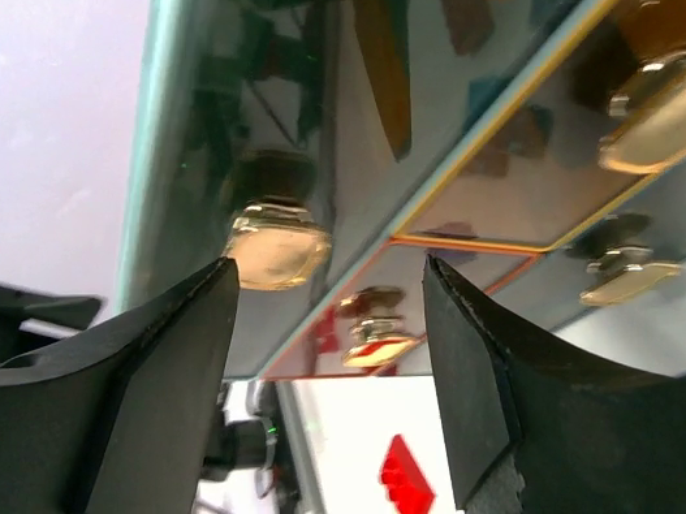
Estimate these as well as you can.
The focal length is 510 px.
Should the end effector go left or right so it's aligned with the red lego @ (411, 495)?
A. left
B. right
B.
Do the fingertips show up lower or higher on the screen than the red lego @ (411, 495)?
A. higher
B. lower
A.
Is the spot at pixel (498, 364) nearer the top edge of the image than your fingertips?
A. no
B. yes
A.
